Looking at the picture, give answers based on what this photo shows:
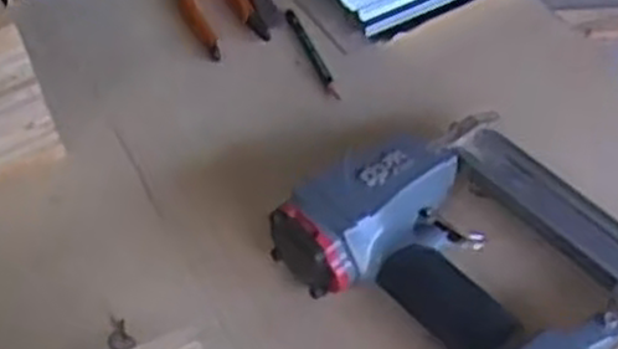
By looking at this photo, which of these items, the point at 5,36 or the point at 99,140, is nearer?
the point at 5,36

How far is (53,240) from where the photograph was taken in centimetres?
60.5

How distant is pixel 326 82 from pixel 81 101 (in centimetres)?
17.7

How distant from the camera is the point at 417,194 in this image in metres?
0.55

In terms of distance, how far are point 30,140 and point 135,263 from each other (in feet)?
0.37

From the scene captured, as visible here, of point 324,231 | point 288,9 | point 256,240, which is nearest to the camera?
point 324,231

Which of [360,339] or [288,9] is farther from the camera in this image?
[288,9]

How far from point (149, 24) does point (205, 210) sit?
0.631 feet

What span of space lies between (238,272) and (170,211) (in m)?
0.07

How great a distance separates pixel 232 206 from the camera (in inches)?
24.30

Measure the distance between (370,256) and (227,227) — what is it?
0.380 feet

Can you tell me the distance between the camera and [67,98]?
68.7cm

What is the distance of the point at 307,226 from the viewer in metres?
0.53

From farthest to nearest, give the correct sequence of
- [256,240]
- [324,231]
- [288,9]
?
[288,9]
[256,240]
[324,231]

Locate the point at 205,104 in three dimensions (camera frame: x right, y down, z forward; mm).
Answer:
(-74, -50, 676)

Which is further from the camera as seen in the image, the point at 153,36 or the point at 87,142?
the point at 153,36

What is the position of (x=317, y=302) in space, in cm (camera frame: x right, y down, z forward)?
(0.5, 7.7, 56.7)

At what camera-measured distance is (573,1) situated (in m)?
1.59

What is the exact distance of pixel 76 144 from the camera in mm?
655

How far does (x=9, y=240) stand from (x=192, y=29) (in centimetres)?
21.8

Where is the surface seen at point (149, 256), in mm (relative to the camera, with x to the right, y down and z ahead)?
(-100, 51, 594)

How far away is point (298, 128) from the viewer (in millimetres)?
658

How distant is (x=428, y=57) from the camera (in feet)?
2.26
